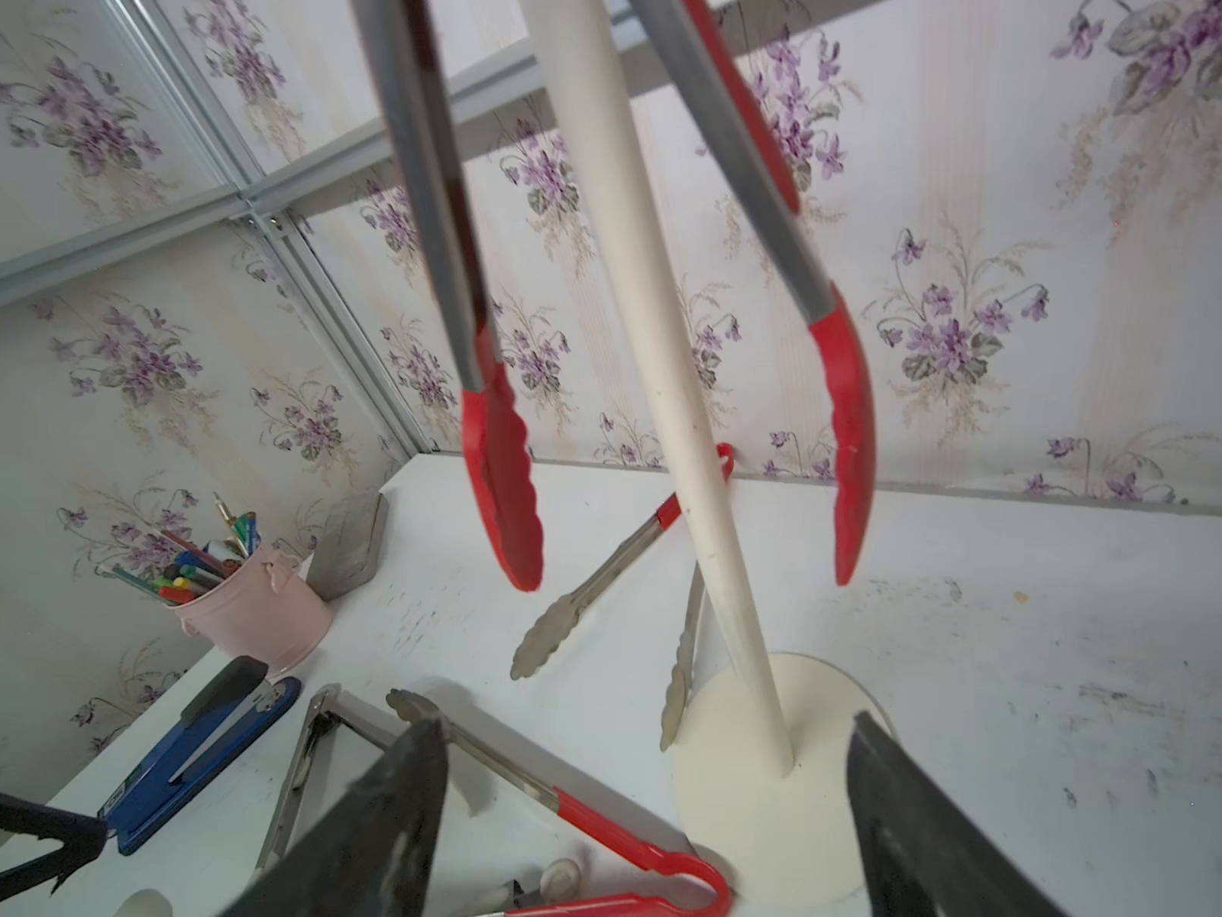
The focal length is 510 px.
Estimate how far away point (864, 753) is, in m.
0.087
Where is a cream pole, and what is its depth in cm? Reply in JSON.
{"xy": [584, 112], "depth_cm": 12.9}
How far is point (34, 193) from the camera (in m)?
0.517
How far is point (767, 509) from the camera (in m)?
0.503
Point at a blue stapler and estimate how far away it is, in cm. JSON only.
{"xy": [238, 704], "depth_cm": 47.2}
